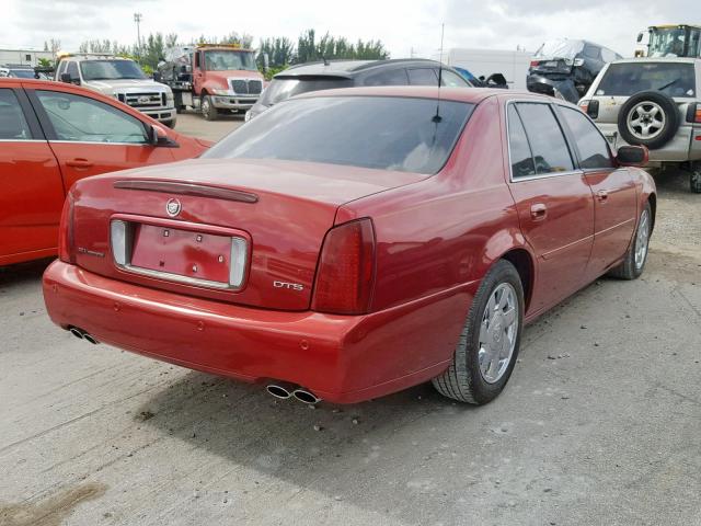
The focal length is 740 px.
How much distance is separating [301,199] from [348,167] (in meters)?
0.62

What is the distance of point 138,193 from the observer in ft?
10.2

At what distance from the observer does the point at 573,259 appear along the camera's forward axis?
4.43 meters

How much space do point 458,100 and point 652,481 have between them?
202 centimetres

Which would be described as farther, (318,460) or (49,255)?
(49,255)

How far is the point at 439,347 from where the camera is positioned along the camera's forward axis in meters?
3.13

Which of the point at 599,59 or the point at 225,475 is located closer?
the point at 225,475

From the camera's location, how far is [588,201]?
4.55 metres

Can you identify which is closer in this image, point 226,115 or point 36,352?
point 36,352

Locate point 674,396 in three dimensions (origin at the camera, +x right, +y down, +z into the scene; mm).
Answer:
(1654, 680, 3785)

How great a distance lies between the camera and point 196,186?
2955 millimetres

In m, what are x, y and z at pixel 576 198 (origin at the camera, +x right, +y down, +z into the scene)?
(1.34, -0.38, 4.38)

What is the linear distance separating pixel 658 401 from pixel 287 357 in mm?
2064

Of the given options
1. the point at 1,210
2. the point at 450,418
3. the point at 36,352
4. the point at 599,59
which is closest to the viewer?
the point at 450,418

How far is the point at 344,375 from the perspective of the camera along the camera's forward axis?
8.77ft

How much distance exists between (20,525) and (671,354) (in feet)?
11.7

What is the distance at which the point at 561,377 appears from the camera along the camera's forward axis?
13.2 feet

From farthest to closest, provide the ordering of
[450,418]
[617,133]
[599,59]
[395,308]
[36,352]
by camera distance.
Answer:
[599,59]
[617,133]
[36,352]
[450,418]
[395,308]

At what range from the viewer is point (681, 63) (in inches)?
432

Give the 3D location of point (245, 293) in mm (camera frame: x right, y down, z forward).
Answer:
(-401, 115, 2838)

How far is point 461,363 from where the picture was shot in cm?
336

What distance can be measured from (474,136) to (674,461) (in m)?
1.70

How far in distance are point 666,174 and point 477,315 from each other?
10627 millimetres
